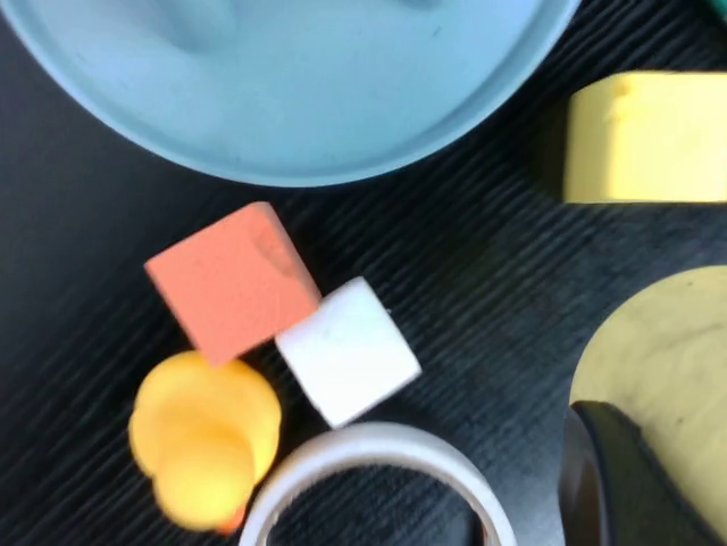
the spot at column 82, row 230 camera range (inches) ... 8.9
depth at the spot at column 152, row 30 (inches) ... 8.8
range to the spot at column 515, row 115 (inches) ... 9.2
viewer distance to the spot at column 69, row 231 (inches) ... 8.9
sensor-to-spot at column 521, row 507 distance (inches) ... 9.4
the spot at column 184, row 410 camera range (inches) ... 8.3
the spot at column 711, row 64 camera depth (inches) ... 9.3
